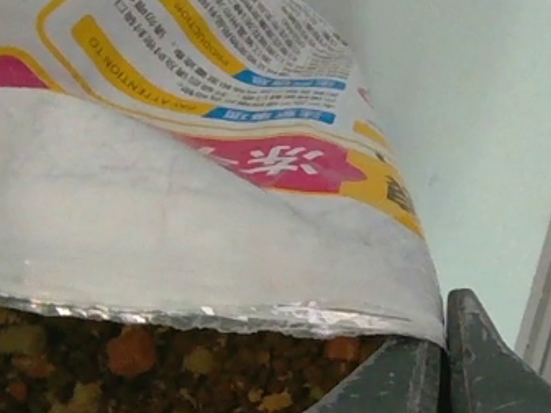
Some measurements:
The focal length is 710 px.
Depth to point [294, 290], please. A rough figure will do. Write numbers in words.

Five inches.

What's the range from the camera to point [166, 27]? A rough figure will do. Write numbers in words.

Ten inches.

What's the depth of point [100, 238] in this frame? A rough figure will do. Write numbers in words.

Five inches.

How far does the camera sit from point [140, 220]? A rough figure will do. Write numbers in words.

Five inches.

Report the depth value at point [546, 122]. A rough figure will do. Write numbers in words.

Nineteen inches.

